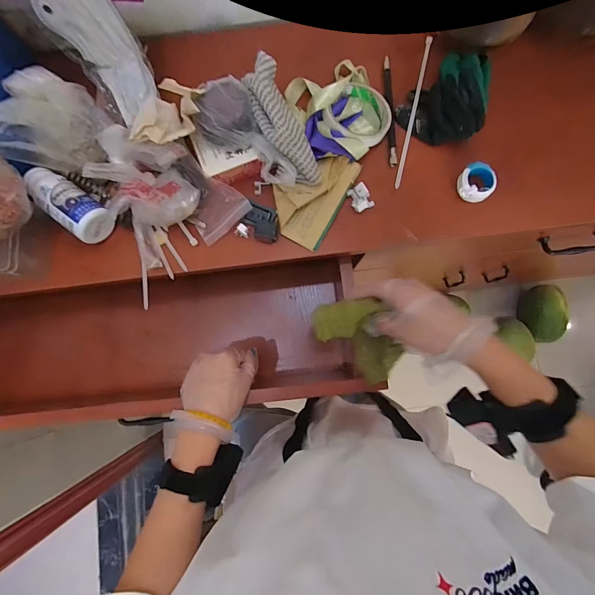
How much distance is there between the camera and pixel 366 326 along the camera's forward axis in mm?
374

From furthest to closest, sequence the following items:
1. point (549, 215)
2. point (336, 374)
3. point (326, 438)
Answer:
point (549, 215) → point (336, 374) → point (326, 438)

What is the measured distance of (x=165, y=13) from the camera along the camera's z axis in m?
0.46

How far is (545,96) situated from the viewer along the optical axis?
1.995ft

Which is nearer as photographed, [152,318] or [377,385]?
[377,385]

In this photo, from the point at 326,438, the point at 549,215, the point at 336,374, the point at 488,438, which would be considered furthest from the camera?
the point at 549,215

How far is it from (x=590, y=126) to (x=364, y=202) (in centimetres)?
47.1

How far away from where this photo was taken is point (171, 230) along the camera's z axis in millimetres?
433

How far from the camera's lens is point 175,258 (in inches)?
17.03

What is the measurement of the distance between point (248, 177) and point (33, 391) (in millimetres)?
526

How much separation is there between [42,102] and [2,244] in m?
0.17

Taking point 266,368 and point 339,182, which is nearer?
point 339,182

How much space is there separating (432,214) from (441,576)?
1.335 ft

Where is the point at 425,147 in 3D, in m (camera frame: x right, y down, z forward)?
(0.177, -0.207, 0.453)

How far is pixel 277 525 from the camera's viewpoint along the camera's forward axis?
26.8cm

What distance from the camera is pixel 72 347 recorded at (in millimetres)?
586

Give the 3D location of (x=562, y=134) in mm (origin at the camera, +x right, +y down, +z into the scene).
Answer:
(488, -300, 603)

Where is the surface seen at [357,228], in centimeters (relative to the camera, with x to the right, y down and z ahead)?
(8.0, -9.3, 43.8)

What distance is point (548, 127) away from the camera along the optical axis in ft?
2.03

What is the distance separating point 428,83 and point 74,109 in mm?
453

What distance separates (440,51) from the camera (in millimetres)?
456

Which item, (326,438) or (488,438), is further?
(326,438)

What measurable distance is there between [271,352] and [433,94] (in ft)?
1.48
